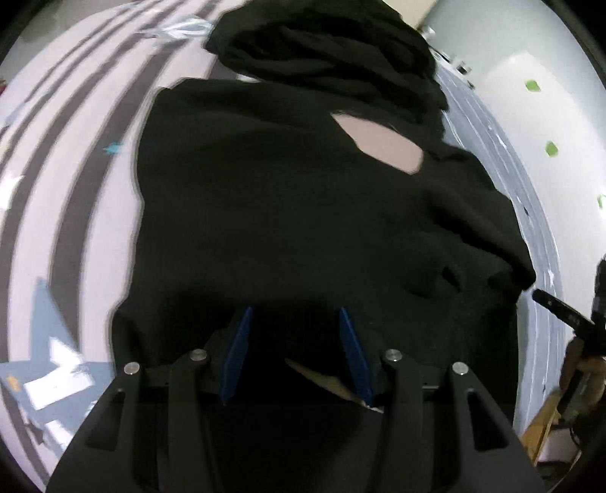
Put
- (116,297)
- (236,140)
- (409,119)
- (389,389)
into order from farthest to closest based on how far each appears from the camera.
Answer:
(409,119)
(236,140)
(116,297)
(389,389)

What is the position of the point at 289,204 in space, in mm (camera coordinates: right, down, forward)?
(-5, -33, 159)

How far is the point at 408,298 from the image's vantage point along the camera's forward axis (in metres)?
0.15

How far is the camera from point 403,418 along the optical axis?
4.6cm

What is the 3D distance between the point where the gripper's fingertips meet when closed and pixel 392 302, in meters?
0.07

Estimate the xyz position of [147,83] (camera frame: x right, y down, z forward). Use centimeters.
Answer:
(-17.5, -19.7, 17.7)

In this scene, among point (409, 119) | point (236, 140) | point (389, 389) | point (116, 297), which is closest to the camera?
point (389, 389)

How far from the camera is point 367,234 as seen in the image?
0.16 m

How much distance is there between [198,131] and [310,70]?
6.54 inches

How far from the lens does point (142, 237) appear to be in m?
0.13

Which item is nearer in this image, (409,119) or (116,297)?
(116,297)

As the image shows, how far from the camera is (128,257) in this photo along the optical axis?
12.8 centimetres

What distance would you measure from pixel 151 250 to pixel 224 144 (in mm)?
94

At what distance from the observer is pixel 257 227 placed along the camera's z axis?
0.15m

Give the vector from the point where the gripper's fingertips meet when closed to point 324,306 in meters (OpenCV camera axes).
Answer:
(0.016, -0.003, 0.003)

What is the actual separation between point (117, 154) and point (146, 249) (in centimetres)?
10.1

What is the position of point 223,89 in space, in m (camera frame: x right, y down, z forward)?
(-0.067, -0.150, 0.171)

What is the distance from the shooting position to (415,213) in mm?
177

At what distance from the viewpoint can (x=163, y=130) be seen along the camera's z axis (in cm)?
15.2

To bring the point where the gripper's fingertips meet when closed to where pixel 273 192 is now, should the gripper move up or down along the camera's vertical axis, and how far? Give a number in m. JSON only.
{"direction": "up", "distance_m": 0.076}

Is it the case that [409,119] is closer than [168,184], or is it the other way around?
[168,184]

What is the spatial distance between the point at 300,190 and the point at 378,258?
0.240ft

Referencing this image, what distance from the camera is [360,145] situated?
22.0cm

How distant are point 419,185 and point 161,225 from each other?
213 mm

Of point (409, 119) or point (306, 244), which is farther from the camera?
point (409, 119)

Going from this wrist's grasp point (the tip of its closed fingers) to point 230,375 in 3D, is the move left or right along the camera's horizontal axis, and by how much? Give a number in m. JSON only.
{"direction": "left", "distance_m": 0.023}

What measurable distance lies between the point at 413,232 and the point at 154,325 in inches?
7.56
